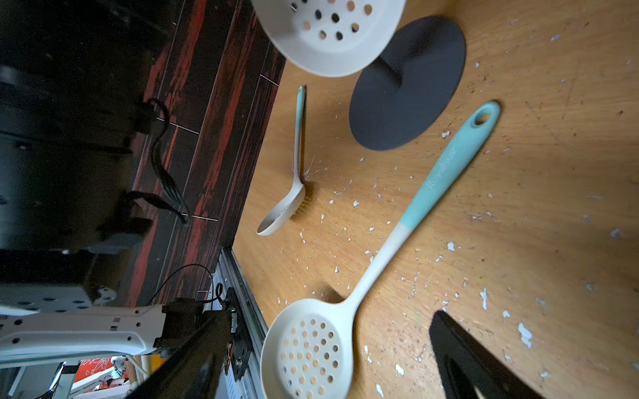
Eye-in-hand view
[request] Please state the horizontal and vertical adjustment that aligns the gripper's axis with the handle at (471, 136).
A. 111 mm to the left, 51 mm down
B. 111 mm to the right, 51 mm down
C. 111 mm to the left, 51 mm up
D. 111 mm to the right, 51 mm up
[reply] D. 111 mm to the right, 51 mm up
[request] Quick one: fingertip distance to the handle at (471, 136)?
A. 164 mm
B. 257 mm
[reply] A. 164 mm
